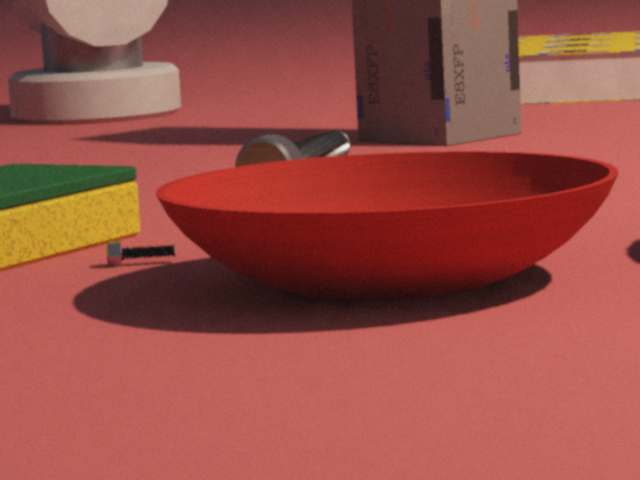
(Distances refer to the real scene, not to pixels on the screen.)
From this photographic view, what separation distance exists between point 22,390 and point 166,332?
0.084 meters

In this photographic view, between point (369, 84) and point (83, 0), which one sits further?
point (83, 0)

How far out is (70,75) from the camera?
140.9 cm

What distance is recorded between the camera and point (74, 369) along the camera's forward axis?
60.7 cm

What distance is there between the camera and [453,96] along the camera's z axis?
115.7cm

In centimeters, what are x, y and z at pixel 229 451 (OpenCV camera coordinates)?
(-2.3, 5.3, 50.2)

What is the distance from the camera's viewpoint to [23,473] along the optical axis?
491 millimetres

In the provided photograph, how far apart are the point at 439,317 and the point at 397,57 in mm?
532

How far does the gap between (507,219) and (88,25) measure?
31.48 inches

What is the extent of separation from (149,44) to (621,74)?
1122 millimetres

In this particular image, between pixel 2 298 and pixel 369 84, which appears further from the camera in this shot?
pixel 369 84

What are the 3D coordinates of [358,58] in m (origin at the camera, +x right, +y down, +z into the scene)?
(0.023, -0.108, 1.196)

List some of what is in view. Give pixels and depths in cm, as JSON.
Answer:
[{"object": "bolt", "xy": [120, 254], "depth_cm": 79.0}]

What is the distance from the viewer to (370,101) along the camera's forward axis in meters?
1.194

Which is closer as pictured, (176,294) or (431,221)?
(431,221)

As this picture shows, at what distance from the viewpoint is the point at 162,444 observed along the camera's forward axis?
512mm

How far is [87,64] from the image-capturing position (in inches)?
56.29

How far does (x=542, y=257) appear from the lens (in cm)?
69.6
